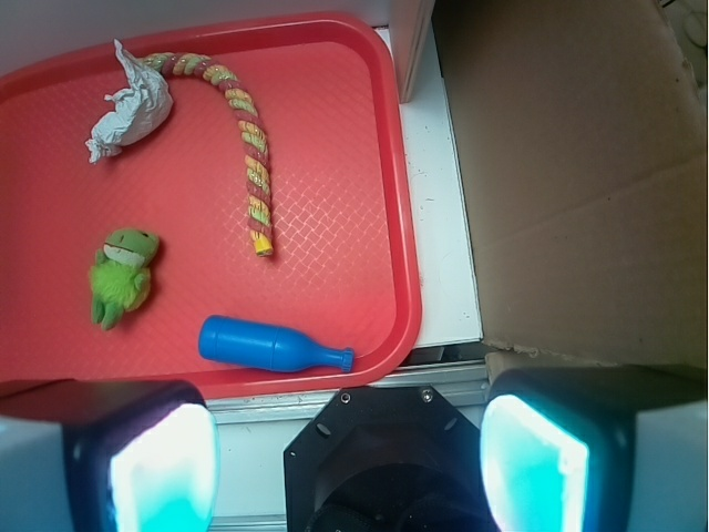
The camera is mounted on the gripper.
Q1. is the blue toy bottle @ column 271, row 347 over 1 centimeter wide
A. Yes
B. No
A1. A. Yes

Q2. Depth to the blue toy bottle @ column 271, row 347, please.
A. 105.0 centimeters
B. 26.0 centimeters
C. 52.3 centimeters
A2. B. 26.0 centimeters

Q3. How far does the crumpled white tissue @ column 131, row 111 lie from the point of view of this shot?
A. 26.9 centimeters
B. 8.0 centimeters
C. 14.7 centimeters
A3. A. 26.9 centimeters

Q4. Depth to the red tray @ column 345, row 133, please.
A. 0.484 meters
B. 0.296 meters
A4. B. 0.296 meters

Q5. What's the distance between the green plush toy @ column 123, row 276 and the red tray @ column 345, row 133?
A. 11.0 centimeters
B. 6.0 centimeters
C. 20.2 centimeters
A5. C. 20.2 centimeters

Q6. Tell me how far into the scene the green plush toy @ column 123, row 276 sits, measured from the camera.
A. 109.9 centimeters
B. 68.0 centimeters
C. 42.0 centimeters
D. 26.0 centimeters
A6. D. 26.0 centimeters

